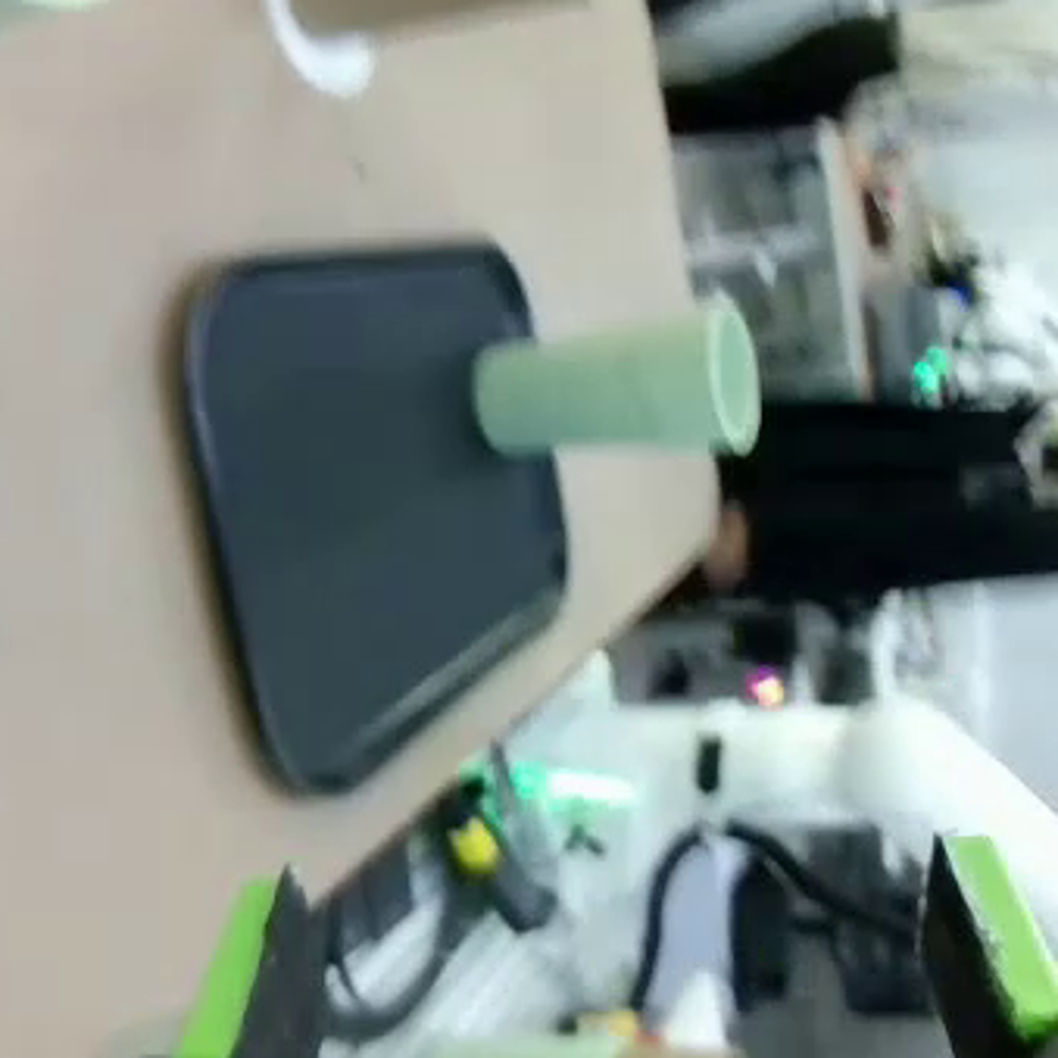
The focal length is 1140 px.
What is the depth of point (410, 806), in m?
0.60
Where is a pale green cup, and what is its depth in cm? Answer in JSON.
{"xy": [672, 382], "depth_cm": 64.0}
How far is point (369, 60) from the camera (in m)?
0.63
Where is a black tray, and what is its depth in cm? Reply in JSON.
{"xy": [388, 553], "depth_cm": 60.6}
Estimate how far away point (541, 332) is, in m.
0.81
